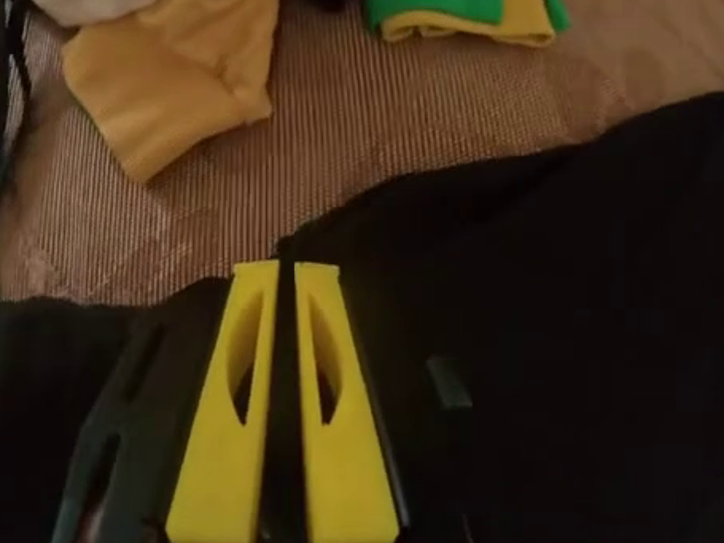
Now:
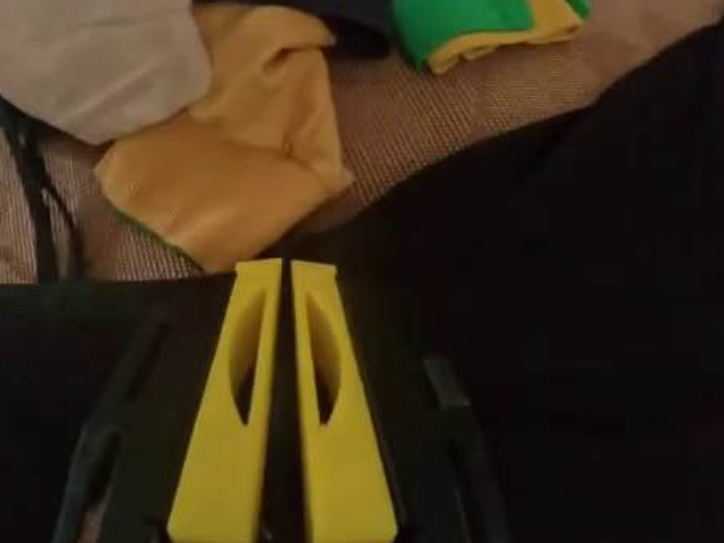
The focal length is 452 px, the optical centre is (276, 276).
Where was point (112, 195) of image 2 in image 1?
[67, 74]
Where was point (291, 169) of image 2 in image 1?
[217, 89]
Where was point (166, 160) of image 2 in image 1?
[113, 54]
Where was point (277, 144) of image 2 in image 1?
[211, 63]
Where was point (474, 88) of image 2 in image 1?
[418, 64]
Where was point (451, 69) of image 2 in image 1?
[402, 39]
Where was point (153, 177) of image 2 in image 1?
[100, 66]
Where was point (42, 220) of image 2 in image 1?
[5, 82]
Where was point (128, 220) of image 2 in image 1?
[75, 101]
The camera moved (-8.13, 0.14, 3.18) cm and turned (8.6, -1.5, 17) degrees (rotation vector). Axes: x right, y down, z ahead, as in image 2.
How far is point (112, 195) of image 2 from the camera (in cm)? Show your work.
In image 1: (67, 74)
Lens distortion: too large to triangulate
Depth by eye ~ 34.4 cm
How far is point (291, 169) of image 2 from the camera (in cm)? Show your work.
In image 1: (217, 89)
Lens distortion: too large to triangulate
Depth by eye ~ 31.5 cm
